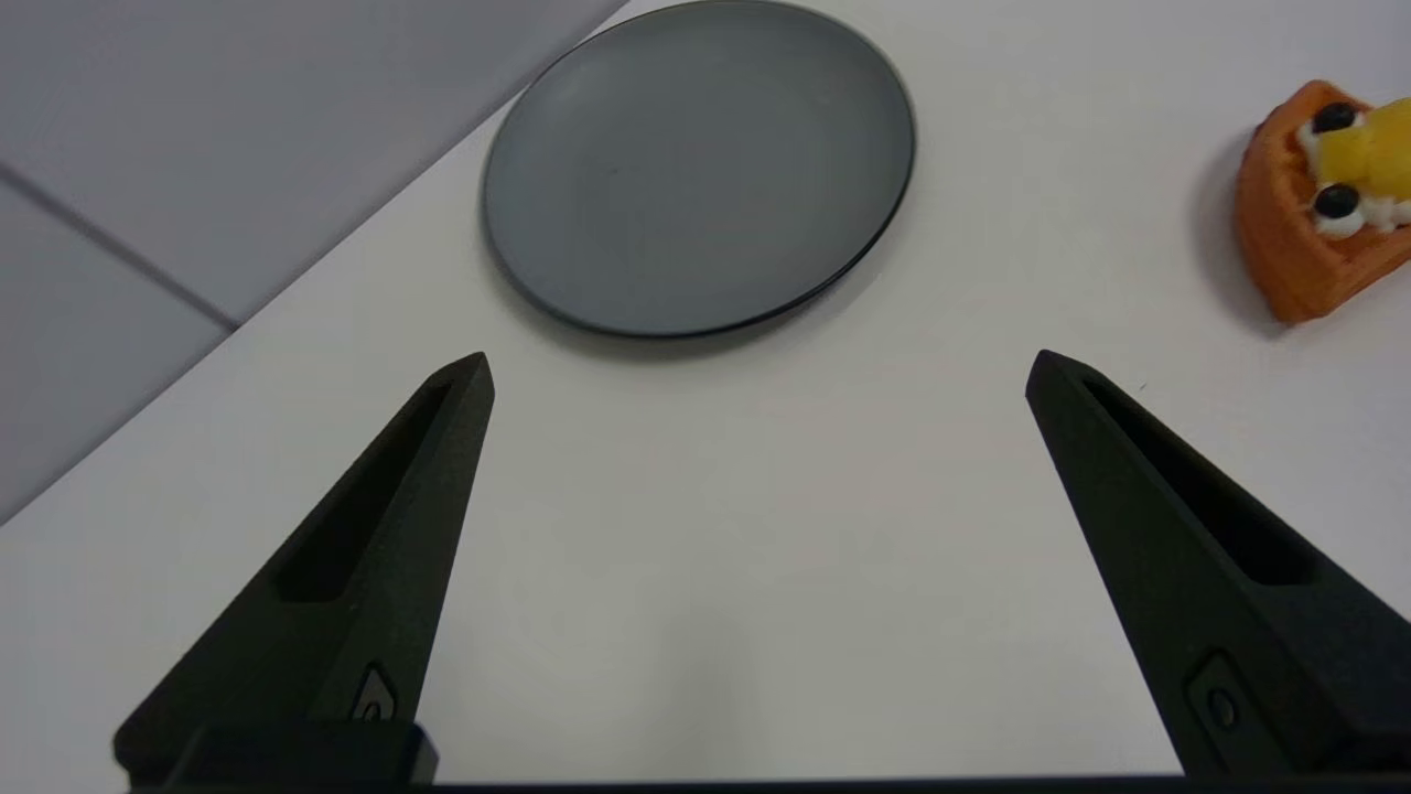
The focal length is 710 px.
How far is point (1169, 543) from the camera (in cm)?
8.3
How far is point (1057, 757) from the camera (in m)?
0.243
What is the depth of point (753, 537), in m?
0.297
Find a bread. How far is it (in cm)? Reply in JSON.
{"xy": [1312, 210], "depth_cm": 27.7}
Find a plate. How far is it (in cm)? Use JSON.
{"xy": [695, 165], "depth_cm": 38.7}
